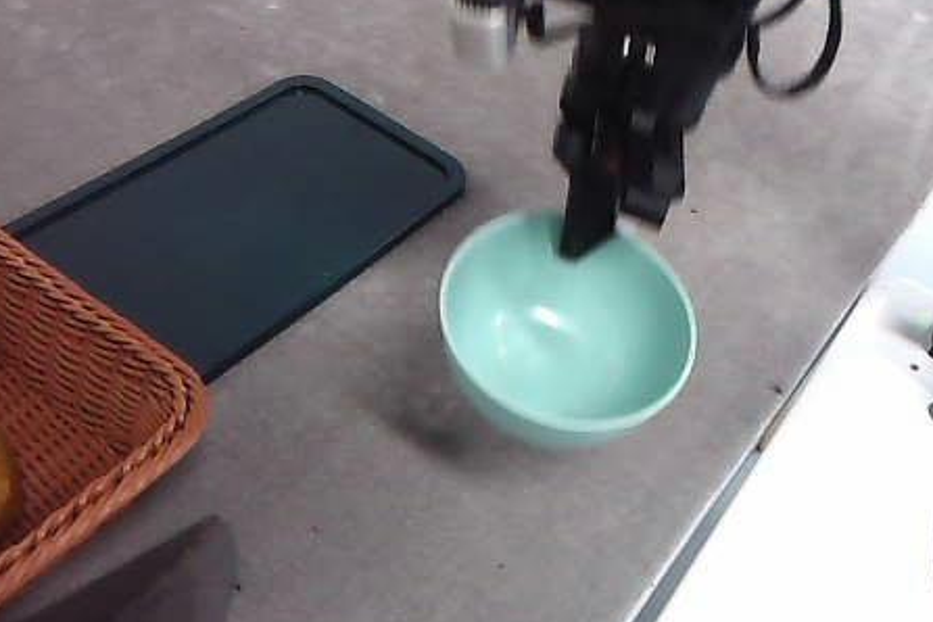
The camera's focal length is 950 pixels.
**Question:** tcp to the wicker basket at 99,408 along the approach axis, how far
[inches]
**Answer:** 12.2

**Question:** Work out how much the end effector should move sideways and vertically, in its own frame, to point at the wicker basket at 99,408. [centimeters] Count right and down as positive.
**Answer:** -23.8, 13.4

